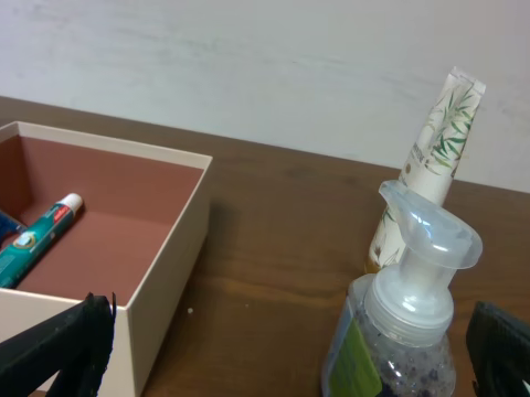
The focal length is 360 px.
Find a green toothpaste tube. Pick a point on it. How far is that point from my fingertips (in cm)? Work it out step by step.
Where the fingertips would meet: at (288, 328), depth ≈ 9.5 cm
Green toothpaste tube: at (7, 268), depth ≈ 28.0 cm
Ahead = object depth − fingertip depth = 28.0 − 9.5 = 18.5 cm
Right of the fingertips ≈ -22.3 cm
Down from the fingertips ≈ 2.2 cm
Total distance = √(ahead² + right² + down²) = √(18.5² + (-22.3)² + 2.2²) = 29.1 cm
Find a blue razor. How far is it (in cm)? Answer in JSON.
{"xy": [9, 226], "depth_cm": 32.2}
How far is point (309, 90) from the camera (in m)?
0.567
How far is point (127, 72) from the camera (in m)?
0.568
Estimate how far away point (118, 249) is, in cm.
34.1
